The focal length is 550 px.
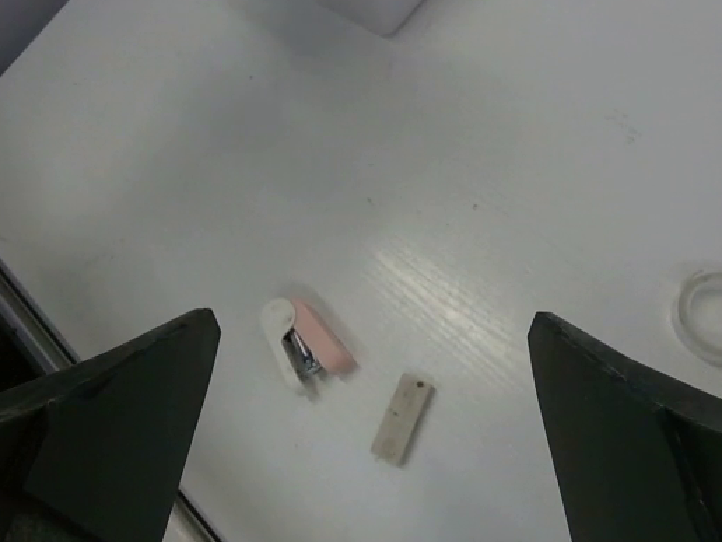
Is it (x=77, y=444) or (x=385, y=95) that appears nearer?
(x=77, y=444)

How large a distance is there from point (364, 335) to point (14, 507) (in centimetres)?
30.6

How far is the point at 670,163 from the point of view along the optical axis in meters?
0.342

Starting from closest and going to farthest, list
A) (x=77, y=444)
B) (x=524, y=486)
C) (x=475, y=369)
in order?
(x=77, y=444) < (x=524, y=486) < (x=475, y=369)

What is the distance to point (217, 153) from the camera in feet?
1.515

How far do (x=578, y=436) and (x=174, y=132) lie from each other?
454 mm

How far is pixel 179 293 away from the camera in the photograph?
1.428 feet

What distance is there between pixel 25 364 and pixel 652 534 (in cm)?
49.2

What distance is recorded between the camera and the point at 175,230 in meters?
0.453

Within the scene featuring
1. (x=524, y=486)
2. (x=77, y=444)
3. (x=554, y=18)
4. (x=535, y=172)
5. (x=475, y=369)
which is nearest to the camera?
(x=77, y=444)

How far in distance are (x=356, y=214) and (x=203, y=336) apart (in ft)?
0.886

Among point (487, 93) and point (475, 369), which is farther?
point (487, 93)

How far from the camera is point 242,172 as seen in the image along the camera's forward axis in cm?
44.8

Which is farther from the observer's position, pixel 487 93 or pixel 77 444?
pixel 487 93

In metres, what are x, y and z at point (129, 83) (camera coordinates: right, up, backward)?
(-0.216, 0.176, -0.518)

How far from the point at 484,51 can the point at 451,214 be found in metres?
0.135

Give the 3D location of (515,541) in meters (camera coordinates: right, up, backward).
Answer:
(0.089, -0.156, -0.315)

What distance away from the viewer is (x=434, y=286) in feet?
1.218

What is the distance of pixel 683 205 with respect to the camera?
13.12 inches

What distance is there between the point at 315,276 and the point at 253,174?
10.6 centimetres

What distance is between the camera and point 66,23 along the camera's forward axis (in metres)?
0.573

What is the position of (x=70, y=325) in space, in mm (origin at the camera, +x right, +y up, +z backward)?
(-237, -44, -462)

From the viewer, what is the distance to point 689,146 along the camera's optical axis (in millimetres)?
341
